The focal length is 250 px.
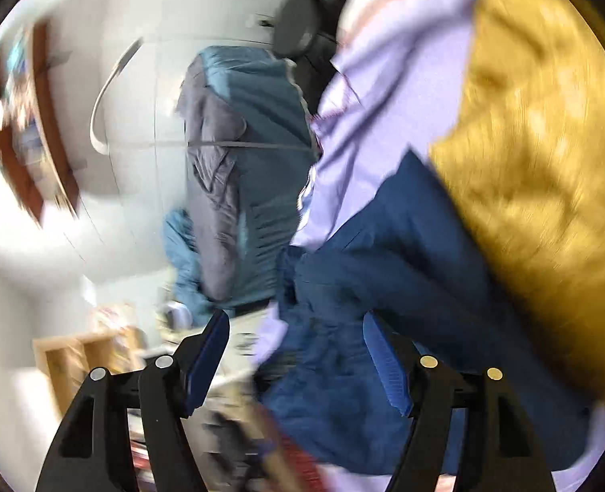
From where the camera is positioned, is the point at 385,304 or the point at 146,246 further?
the point at 146,246

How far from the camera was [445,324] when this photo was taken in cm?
11.6

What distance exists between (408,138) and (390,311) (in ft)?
0.484

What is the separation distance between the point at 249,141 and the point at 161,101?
0.771 meters

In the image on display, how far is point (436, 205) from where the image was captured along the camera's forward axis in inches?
5.90

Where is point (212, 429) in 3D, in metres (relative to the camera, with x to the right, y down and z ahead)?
(-0.275, 0.569, 0.566)

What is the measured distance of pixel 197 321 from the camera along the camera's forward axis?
163.5 cm

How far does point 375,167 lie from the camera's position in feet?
0.766

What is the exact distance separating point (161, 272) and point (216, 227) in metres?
1.889

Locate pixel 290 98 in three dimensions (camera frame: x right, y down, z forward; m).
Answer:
(-0.037, -0.485, 0.707)

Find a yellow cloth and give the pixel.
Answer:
[529,181]

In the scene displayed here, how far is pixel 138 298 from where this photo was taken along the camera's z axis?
2.094 m

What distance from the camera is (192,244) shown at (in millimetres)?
1643

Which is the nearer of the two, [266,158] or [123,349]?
[266,158]

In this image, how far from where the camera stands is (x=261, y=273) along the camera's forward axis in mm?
1503

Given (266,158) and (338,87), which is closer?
(338,87)

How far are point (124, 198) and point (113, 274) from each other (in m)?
1.149

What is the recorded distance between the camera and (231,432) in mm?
562
